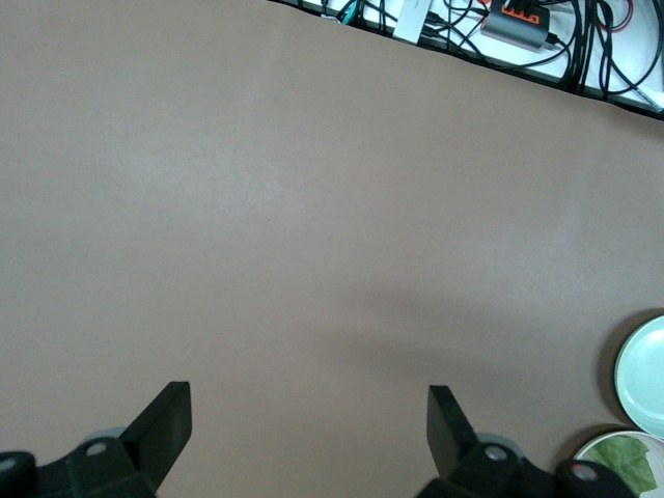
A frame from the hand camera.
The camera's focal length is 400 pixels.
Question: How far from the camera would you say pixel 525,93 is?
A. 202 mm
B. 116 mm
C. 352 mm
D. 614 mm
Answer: D. 614 mm

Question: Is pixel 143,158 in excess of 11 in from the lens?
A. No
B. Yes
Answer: B. Yes

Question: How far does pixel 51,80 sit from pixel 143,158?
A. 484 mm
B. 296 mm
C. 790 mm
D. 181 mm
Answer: D. 181 mm

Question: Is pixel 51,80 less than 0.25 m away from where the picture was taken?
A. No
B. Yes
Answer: A. No

